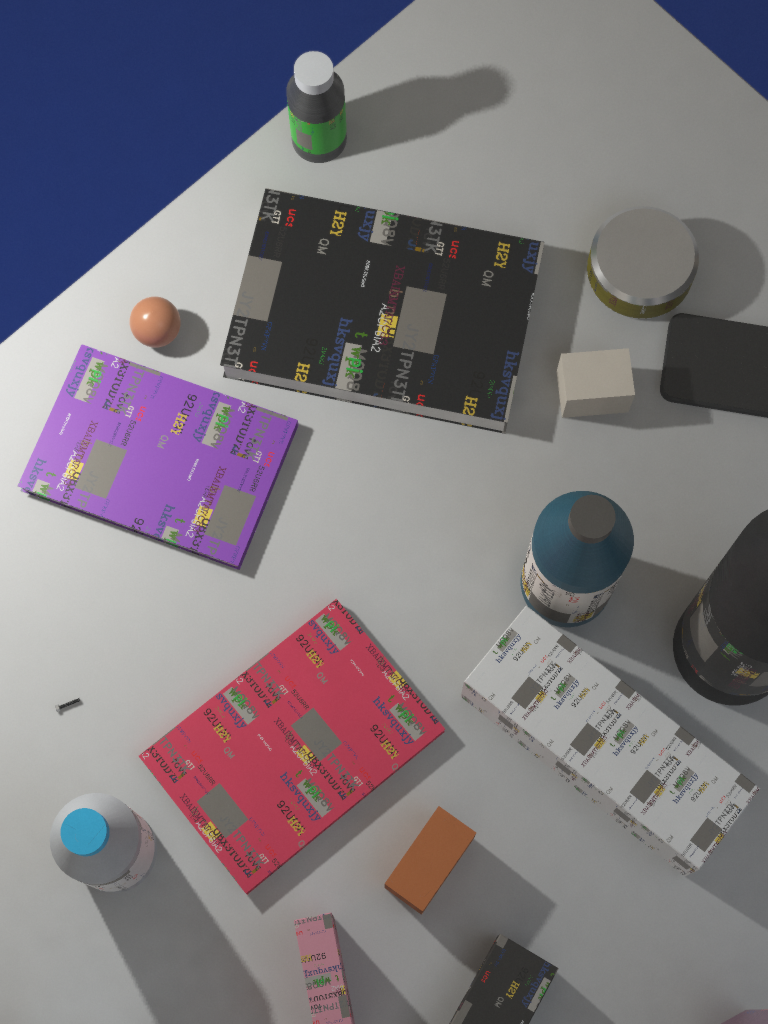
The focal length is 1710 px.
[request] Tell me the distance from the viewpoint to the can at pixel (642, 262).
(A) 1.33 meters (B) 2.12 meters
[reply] (A) 1.33 meters
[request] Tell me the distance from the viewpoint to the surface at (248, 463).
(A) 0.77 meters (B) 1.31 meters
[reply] (B) 1.31 meters
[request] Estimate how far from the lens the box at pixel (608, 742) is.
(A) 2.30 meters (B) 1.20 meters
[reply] (B) 1.20 meters
